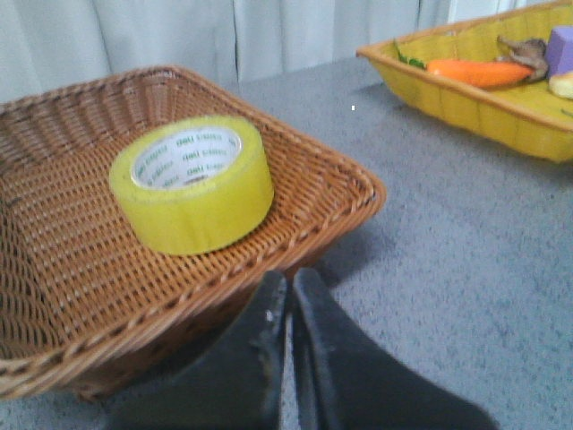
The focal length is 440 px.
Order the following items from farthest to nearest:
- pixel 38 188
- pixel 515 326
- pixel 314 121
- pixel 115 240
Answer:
1. pixel 314 121
2. pixel 38 188
3. pixel 115 240
4. pixel 515 326

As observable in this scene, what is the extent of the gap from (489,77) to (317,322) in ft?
1.692

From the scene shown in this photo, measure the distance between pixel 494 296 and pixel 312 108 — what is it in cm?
32.7

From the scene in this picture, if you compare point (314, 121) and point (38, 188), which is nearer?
point (38, 188)

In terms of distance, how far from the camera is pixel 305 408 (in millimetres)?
85

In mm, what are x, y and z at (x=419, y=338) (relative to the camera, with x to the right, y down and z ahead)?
(79, 84, 265)

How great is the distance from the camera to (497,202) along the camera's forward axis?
37.2 centimetres

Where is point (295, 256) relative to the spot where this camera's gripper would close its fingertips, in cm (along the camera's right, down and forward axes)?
(0.5, -0.1, 11.9)

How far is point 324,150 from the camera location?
0.325 m

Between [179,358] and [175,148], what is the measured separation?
0.527 feet

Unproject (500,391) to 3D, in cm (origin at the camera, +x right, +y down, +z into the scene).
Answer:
(11.3, 10.3, 23.7)

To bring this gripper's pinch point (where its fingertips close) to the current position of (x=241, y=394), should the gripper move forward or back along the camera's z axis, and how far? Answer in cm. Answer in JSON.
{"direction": "back", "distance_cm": 5.8}

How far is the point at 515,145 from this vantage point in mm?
409

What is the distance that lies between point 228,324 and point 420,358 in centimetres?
11.5

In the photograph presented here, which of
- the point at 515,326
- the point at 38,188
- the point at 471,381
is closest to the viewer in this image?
the point at 471,381

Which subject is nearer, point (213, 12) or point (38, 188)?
point (38, 188)

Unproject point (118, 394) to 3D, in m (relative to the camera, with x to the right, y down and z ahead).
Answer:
(-0.091, 0.106, 0.240)

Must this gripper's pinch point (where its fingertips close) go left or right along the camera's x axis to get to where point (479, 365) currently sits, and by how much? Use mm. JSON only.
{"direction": "right", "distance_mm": 108}

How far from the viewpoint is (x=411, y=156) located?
1.443 ft

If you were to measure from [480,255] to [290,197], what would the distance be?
14.5cm

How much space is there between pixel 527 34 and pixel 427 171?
35.9 cm

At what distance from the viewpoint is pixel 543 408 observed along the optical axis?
0.228 m

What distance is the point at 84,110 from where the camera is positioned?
442mm

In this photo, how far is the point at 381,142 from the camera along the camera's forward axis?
465mm

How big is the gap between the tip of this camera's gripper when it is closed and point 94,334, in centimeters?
11.5

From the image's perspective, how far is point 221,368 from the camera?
0.067 meters

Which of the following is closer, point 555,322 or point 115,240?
point 555,322
